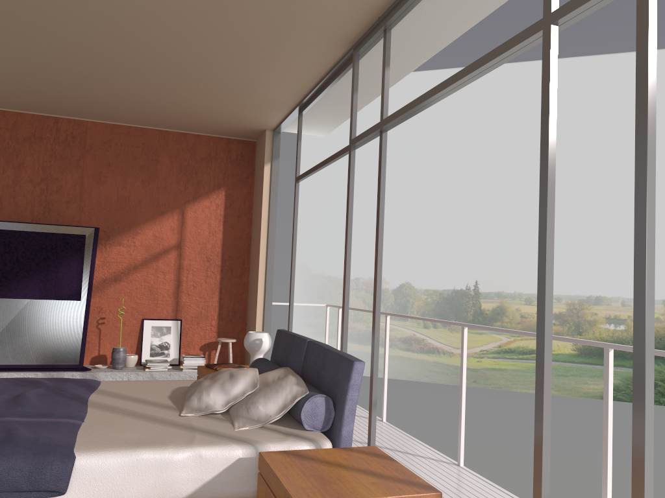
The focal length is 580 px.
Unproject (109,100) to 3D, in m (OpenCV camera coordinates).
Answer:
(-2.35, -1.56, 6.07)

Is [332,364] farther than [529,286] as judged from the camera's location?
No

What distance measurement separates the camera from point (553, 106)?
2248 millimetres

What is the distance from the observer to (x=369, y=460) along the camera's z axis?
248 cm

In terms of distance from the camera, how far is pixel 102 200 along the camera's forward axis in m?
6.84

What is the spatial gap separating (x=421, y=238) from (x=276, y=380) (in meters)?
20.5

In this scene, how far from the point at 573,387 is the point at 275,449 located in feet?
68.3

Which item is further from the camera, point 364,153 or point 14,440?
point 364,153

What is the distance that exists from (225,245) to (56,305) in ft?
6.70

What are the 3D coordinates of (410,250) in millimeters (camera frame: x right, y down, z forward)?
(3161, 66, 23460)

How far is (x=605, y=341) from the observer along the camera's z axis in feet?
67.9

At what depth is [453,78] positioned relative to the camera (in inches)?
116

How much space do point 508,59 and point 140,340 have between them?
5639mm

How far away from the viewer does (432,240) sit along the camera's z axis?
23.2 m

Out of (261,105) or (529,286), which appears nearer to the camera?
(261,105)

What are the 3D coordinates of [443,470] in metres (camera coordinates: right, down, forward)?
(0.76, 1.53, 3.98)

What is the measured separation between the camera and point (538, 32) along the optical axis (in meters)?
2.34

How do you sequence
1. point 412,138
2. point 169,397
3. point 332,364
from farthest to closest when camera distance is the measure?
point 412,138, point 169,397, point 332,364

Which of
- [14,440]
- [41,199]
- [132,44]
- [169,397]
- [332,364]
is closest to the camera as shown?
[14,440]

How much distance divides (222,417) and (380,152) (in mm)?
1984

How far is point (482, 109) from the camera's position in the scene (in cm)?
2286

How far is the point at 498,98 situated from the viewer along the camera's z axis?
22.7 m

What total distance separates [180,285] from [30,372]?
1.86 m
